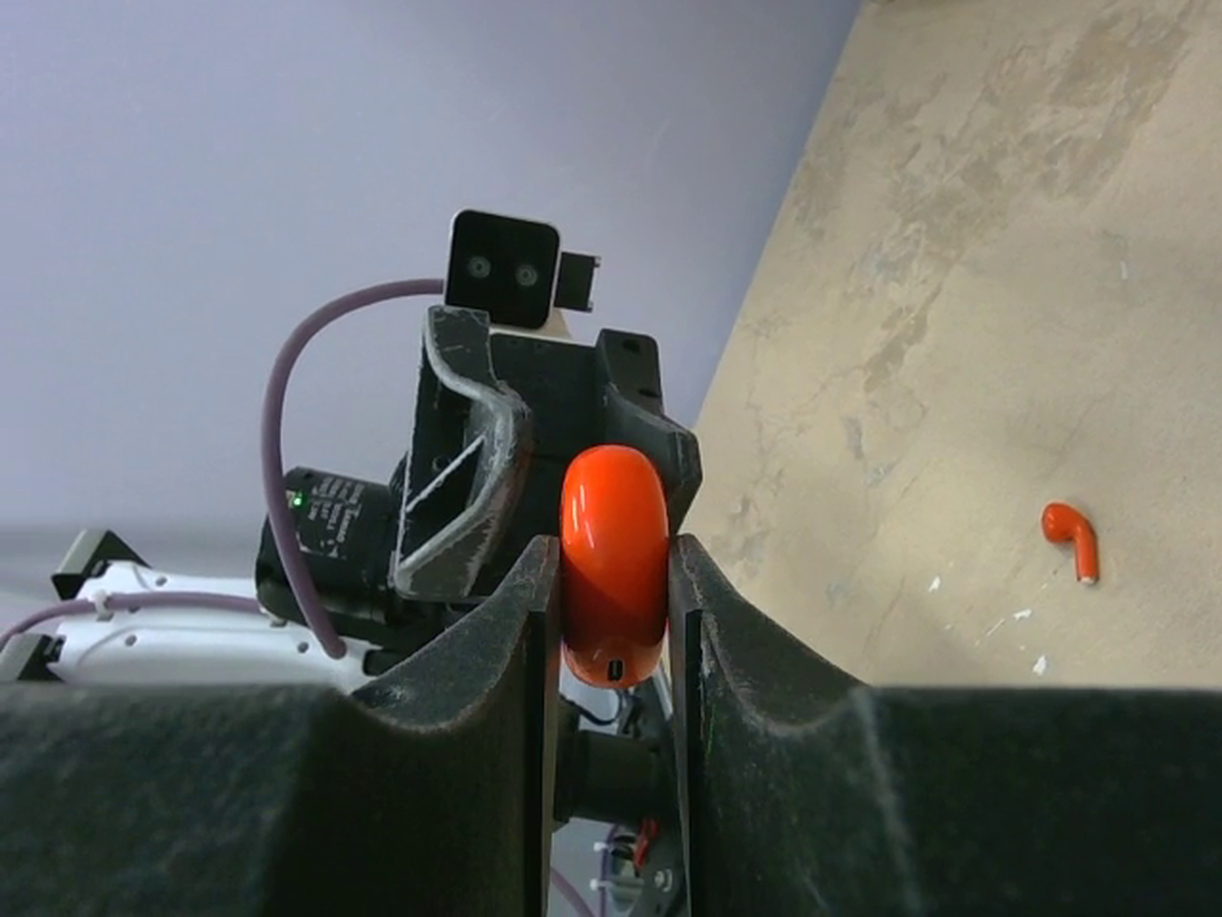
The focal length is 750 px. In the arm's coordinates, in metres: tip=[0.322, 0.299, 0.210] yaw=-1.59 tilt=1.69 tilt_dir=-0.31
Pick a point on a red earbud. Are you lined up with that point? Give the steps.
Red earbud: at (1062, 524)
Going straight down, the gripper lands: right of the image
Error right in the image ≈ -0.007 m
Error up in the image ≈ 0.104 m
Image right, in the arm's axes = (cos(yaw), sin(yaw)) = (cos(-1.59), sin(-1.59)) = (-0.019, -1.000)
Image up, in the arm's axes = (-sin(yaw), cos(yaw)) = (1.000, -0.019)
Move = error right · image right + error up · image up = -0.007 · (-0.019, -1.000) + 0.104 · (1.000, -0.019) = (0.104, 0.005) m
Target = tip + move = (0.322, 0.299) + (0.104, 0.005) = (0.426, 0.304) m
Distance to move = √(0.104² + 0.005²) = 0.104 m
Lined up (within 0.02 m)? 0.104 ≥ 0.02, so no
